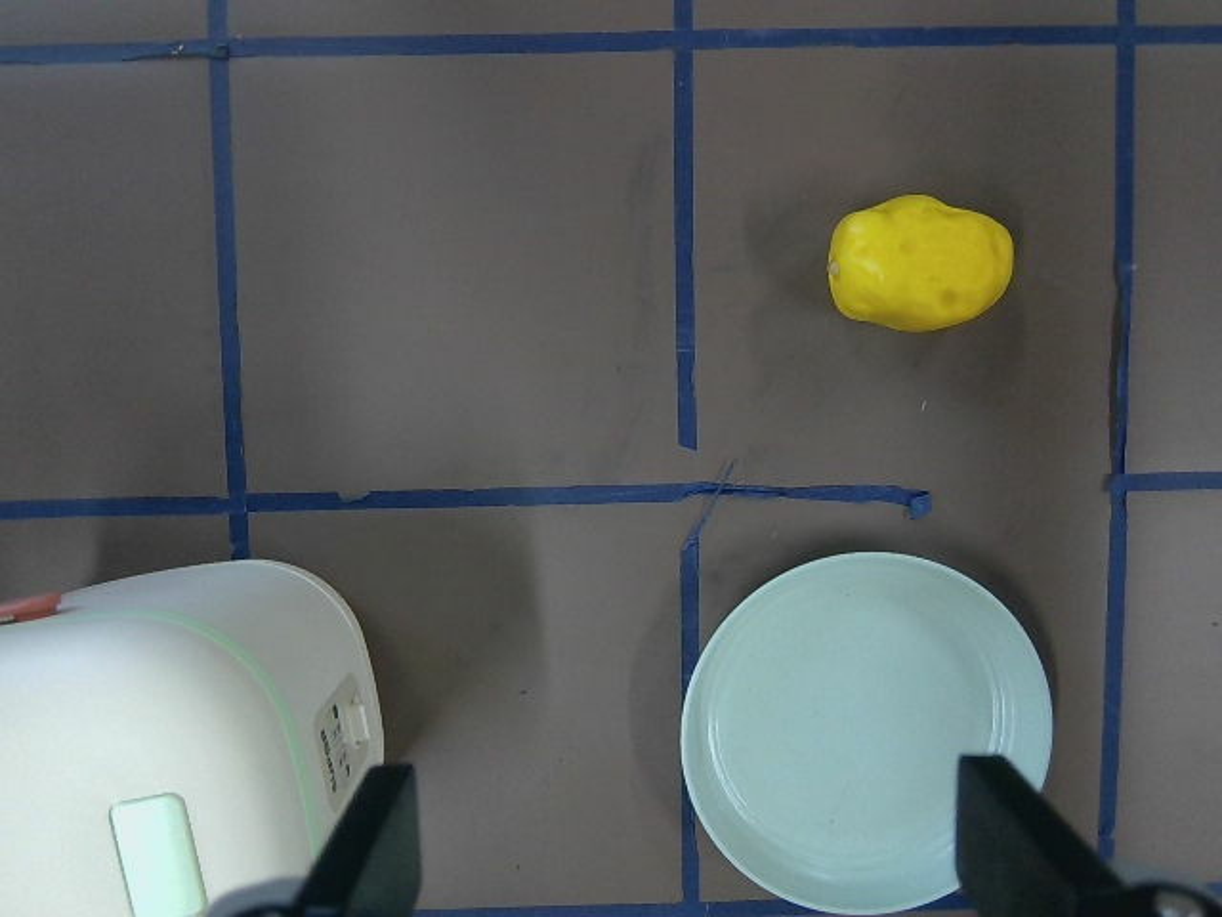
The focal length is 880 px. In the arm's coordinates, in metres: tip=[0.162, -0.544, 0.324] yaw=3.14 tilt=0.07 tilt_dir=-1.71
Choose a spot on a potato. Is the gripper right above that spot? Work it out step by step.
Potato: pixel (921, 264)
Going straight down, the gripper lands at: (634, 553)
Error right in the picture ≈ 0.138 m
Error up in the picture ≈ 0.143 m
Picture right, in the arm's axes = (cos(yaw), sin(yaw)) = (cos(3.14), sin(3.14)) = (-1.000, 0.002)
Picture up, in the arm's axes = (-sin(yaw), cos(yaw)) = (-0.002, -1.000)
Move = error right × picture right + error up × picture up = 0.138 × (-1.000, 0.002) + 0.143 × (-0.002, -1.000) = (-0.138, -0.143) m
Goal = tip + move = (0.162, -0.544) + (-0.138, -0.143) = (0.024, -0.687) m
Length of the move = √((-0.138)² + (-0.143)²) = 0.199 m
Lined up (within 0.02 m)? 0.199 ≥ 0.02, so no
